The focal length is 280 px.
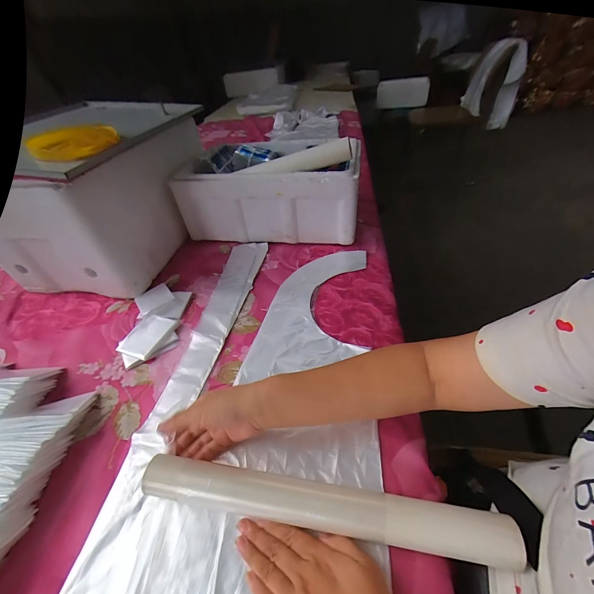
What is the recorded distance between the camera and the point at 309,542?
0.266 m

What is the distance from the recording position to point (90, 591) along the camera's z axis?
0.870 ft

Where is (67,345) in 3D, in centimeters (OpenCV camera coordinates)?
(-39.7, 8.4, 48.6)

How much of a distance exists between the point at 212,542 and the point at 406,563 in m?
0.189

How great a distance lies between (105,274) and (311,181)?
0.414 metres

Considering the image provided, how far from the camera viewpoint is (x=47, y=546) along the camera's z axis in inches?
11.57

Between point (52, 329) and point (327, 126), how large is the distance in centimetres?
137.4

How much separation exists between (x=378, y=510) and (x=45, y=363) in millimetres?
538

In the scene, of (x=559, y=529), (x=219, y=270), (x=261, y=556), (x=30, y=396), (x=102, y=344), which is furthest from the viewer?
(x=219, y=270)

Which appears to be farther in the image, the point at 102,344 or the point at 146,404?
the point at 102,344

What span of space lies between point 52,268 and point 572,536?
752 mm

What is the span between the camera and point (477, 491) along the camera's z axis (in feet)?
1.117

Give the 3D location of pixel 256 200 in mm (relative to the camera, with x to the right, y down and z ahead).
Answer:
(-83, -196, 572)

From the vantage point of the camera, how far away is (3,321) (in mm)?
535

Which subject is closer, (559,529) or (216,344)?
(559,529)

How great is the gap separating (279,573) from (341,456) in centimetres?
12.1

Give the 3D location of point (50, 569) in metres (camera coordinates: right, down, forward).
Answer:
(-0.246, 0.272, 0.281)

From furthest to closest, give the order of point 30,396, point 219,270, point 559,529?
point 219,270, point 30,396, point 559,529

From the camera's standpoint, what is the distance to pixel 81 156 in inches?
16.76

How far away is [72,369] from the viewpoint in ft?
1.477

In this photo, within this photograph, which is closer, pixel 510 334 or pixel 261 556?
pixel 510 334

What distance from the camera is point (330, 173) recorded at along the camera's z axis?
0.526 metres

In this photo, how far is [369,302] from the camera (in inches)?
19.77
